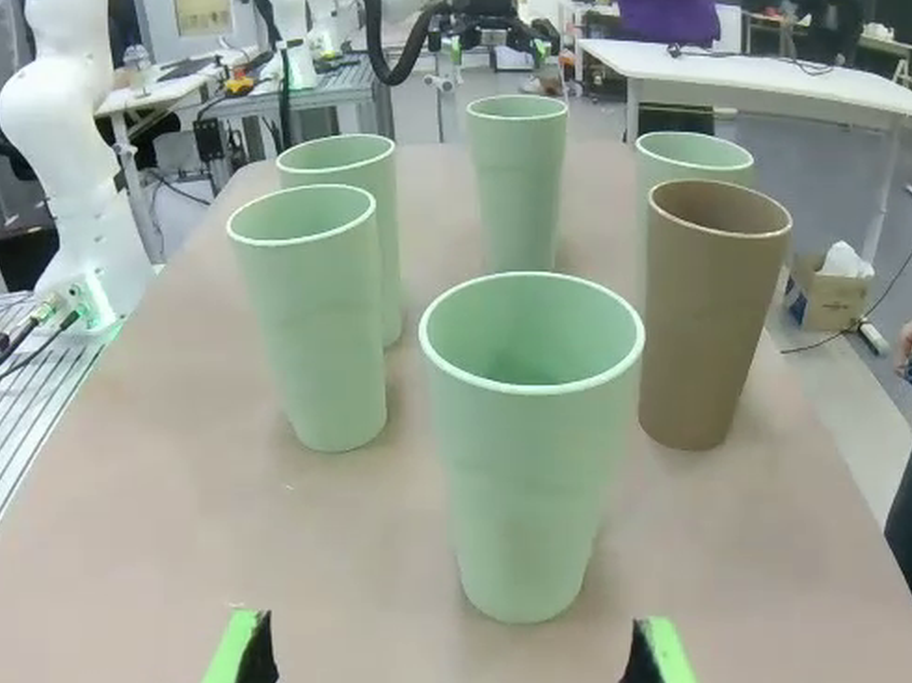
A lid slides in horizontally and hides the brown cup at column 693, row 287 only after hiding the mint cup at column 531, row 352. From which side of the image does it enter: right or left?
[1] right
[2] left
[2] left
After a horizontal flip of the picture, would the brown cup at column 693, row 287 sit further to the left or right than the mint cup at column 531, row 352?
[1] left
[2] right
[1] left
